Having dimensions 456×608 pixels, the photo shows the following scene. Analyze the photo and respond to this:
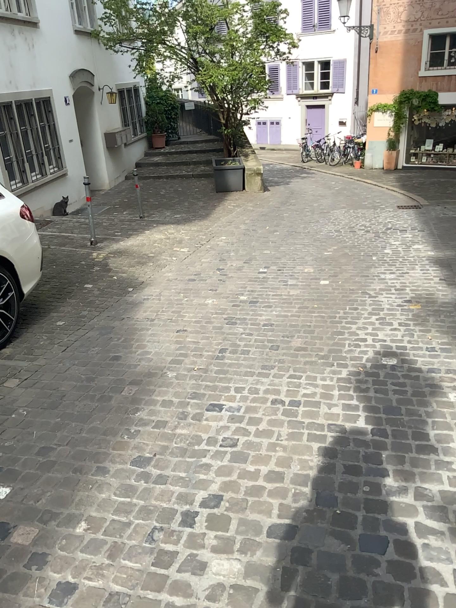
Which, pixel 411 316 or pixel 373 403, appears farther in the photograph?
pixel 411 316

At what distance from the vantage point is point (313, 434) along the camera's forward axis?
250 centimetres

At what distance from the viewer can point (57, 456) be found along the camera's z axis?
2.45 metres

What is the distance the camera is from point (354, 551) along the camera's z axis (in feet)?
5.93

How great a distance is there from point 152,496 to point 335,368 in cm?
146

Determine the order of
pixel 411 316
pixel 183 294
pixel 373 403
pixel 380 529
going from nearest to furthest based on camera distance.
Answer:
1. pixel 380 529
2. pixel 373 403
3. pixel 411 316
4. pixel 183 294

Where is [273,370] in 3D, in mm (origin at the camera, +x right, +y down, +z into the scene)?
(291, 461, 3188)

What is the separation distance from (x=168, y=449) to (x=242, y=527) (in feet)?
2.10

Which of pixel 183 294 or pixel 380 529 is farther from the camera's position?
pixel 183 294

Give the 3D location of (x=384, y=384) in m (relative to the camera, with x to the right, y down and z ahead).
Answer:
(0.91, 0.50, 2.91)

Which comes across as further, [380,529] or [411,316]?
[411,316]

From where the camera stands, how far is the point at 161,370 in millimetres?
3289

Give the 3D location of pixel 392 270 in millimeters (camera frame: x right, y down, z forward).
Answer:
(1629, -263, 4992)

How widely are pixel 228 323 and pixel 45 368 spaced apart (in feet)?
4.57

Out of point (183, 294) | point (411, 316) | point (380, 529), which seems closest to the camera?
point (380, 529)

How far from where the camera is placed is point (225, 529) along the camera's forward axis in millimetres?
1940

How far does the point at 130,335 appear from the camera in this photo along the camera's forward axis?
12.7 ft

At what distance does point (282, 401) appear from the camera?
9.24 ft

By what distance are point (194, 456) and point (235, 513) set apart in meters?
0.43

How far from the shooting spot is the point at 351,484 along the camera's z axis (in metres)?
2.13

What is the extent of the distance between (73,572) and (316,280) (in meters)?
3.55

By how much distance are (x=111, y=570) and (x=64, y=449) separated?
84 centimetres

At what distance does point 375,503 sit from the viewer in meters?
2.02
